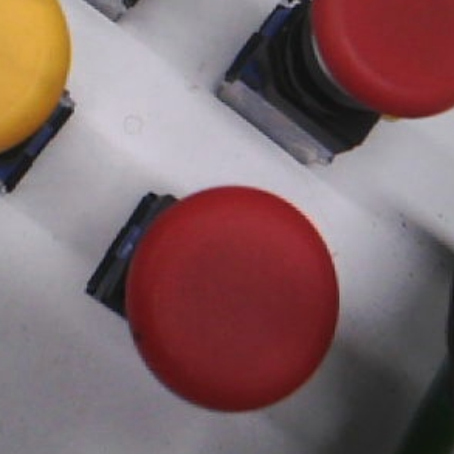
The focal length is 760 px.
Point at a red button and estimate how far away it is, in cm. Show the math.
Position in the image: (231, 281)
Edges: (198, 194), (267, 403)
Apparent size = sqrt((267 - 198)^2 + (403 - 194)^2) = 220 px
Physical size: about 3.8 cm
Distance = focal length * physical size / apparent size = 760 * 3.8 / 220 = 13.1 cm
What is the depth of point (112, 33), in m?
0.213
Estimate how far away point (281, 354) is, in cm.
13.3
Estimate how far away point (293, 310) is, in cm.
13.4
